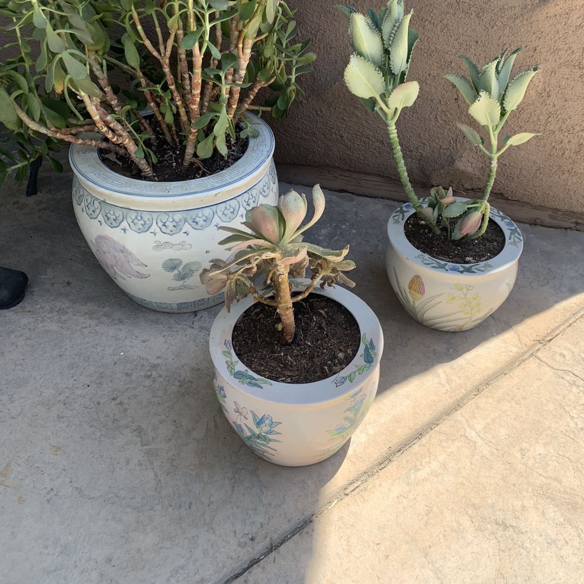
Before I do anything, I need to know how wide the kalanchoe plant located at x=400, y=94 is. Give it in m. 0.27 m
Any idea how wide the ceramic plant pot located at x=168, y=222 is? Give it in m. 0.36 m
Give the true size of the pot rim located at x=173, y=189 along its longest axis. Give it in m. 0.36 m
